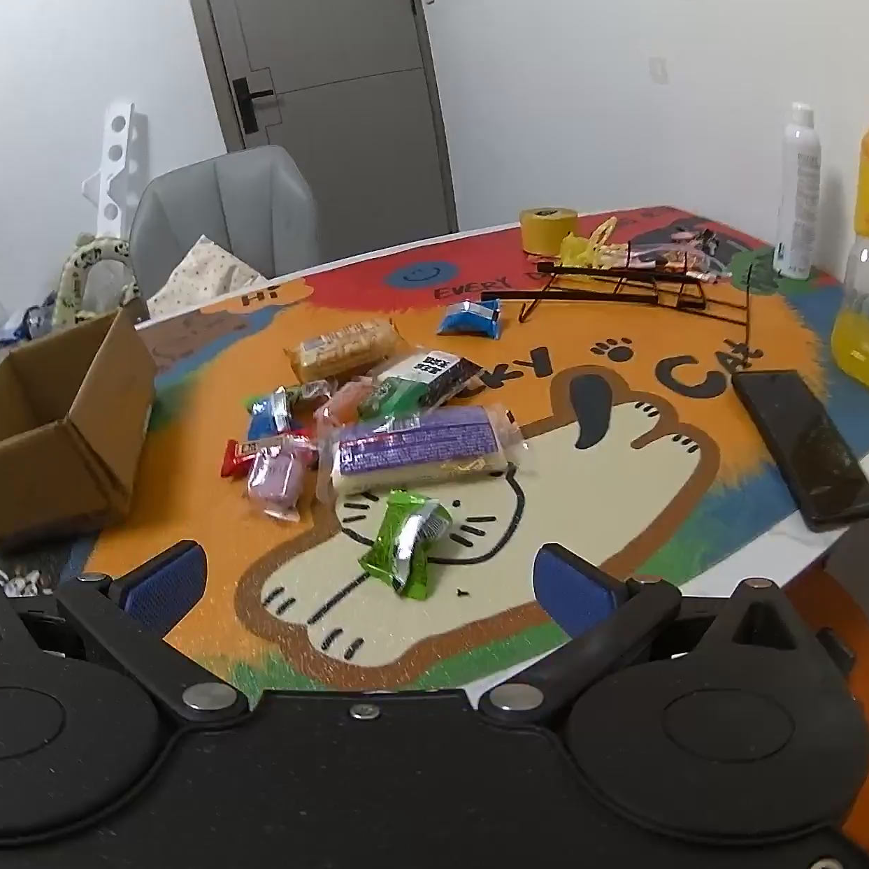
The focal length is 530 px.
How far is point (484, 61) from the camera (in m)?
1.36
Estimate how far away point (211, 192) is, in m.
1.16
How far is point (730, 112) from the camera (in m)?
0.58
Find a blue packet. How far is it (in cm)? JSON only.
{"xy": [468, 318], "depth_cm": 48.7}
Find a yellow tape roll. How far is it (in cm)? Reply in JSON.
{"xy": [545, 229], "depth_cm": 61.3}
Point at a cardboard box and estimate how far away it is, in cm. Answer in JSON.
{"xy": [40, 456], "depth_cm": 31.5}
